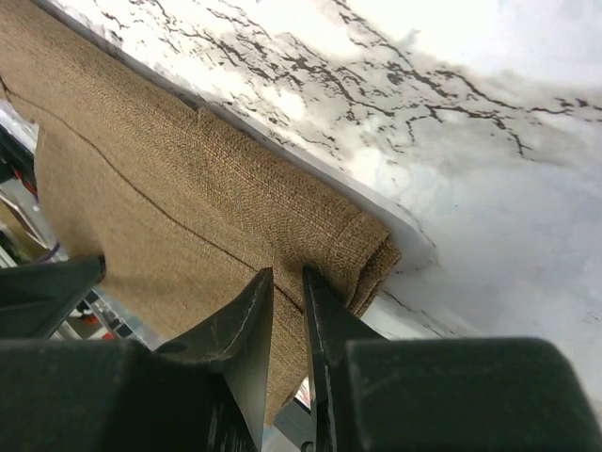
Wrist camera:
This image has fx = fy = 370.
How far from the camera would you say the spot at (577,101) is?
6.3 cm.
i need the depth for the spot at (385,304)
13.6 cm.
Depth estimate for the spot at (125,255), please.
22.3 cm.
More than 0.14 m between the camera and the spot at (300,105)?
Nope.
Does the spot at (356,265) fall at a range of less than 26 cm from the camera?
Yep.
